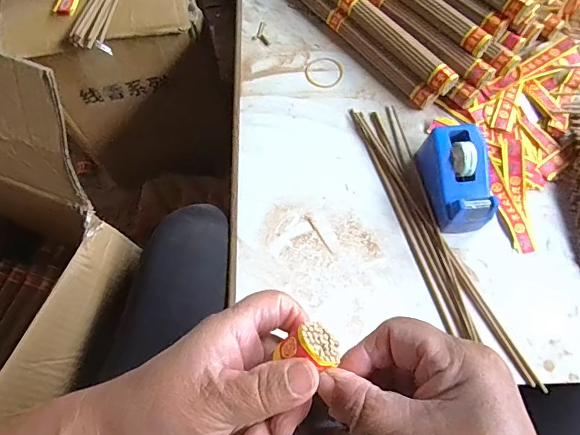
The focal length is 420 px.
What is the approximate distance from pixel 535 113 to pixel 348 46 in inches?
9.11

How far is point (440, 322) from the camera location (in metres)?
0.40

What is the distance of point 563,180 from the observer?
459 mm

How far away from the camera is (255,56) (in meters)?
0.51

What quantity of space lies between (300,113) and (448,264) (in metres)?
0.23

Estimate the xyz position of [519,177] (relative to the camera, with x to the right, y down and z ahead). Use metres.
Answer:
(0.246, -0.043, 0.452)

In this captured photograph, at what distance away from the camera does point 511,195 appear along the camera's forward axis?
449 mm

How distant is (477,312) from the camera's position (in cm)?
40.1

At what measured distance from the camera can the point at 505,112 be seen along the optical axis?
1.575 feet

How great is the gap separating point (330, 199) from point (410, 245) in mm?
94

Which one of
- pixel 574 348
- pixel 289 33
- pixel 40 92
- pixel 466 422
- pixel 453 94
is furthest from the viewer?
pixel 289 33

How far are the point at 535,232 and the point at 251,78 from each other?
1.167ft

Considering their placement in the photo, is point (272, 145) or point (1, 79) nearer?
point (1, 79)

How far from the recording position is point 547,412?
0.40 meters

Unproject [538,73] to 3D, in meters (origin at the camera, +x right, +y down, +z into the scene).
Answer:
(0.290, -0.168, 0.492)

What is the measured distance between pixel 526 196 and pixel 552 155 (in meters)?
0.06

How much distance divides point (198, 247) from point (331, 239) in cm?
13.4

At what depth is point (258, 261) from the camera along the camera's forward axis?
420 millimetres

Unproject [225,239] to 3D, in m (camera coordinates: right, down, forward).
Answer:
(-0.066, 0.023, 0.431)

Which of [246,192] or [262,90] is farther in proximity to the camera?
[262,90]

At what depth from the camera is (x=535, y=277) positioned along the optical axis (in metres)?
0.42

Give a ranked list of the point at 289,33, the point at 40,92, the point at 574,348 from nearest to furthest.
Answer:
the point at 40,92 < the point at 574,348 < the point at 289,33
